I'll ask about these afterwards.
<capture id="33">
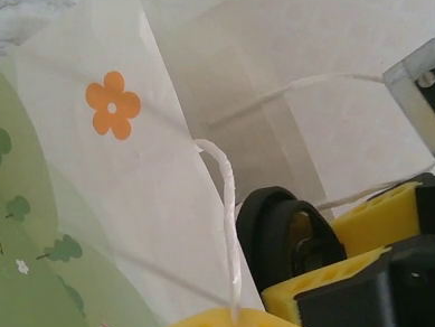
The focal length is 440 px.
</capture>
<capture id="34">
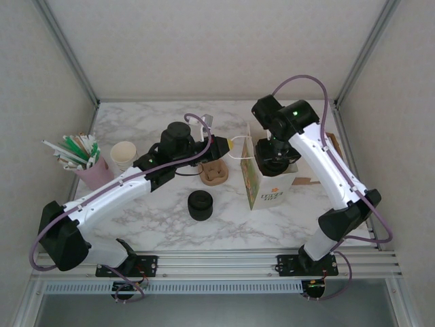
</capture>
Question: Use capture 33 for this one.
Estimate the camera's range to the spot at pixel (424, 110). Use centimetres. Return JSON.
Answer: {"estimate_cm": 15.4}

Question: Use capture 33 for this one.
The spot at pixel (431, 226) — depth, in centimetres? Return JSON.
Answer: {"estimate_cm": 21.7}

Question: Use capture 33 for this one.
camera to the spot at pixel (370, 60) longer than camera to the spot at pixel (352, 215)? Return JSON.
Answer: {"estimate": true}

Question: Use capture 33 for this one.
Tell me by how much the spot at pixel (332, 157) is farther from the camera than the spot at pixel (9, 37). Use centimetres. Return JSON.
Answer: {"estimate_cm": 20.4}

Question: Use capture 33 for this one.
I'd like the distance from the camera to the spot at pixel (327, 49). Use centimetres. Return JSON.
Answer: {"estimate_cm": 64.0}

